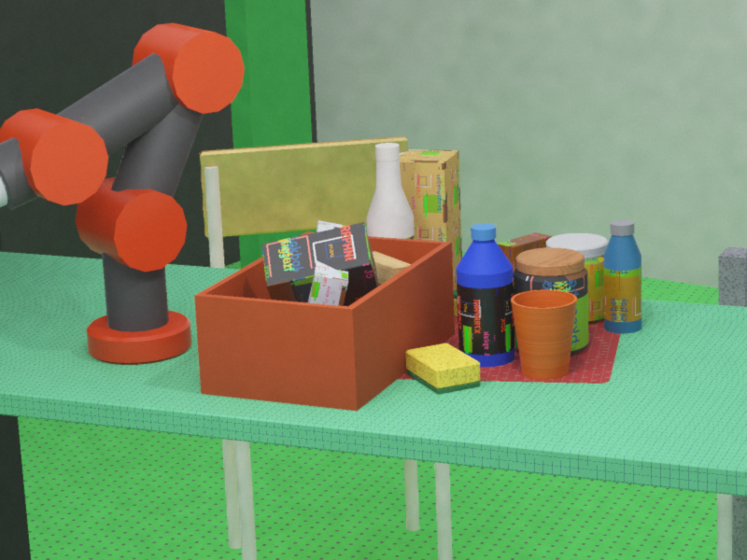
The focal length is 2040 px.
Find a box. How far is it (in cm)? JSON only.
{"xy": [327, 249], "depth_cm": 237.9}
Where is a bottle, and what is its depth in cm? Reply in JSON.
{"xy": [622, 280], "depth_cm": 251.6}
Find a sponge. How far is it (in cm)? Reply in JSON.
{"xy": [443, 369], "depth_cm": 233.7}
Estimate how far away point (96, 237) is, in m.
2.488
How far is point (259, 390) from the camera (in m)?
2.344
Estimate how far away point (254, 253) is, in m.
5.405
